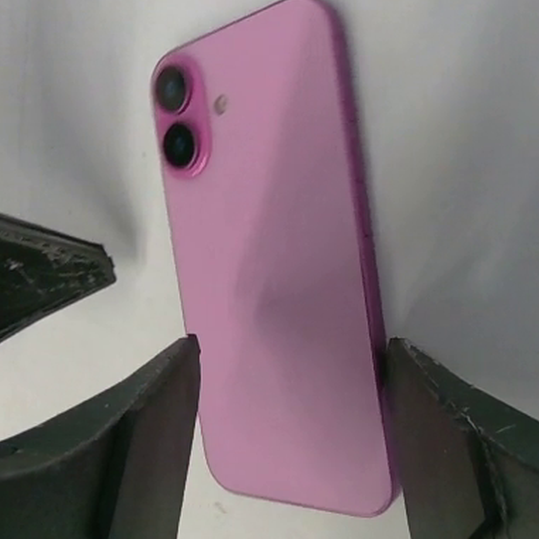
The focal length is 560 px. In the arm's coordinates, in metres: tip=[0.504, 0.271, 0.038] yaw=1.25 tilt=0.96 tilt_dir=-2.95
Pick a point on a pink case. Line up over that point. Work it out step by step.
Pink case: at (268, 210)
Where the gripper would land: (320, 339)
Gap right in the picture ≈ -0.018 m
Gap up in the picture ≈ 0.037 m
Picture right, in the arm's axes = (cos(yaw), sin(yaw)) = (cos(1.25), sin(1.25)) = (0.315, 0.949)
Picture up, in the arm's axes = (-sin(yaw), cos(yaw)) = (-0.949, 0.315)
Move = gap right · picture right + gap up · picture up = -0.018 · (0.315, 0.949) + 0.037 · (-0.949, 0.315) = (-0.041, -0.005) m
Target = tip + move = (0.504, 0.271) + (-0.041, -0.005) = (0.463, 0.266) m
Distance to move = √((-0.041)² + (-0.005)²) = 0.041 m
Lined up before moving (within 0.02 m)? 0.041 ≥ 0.02, so no
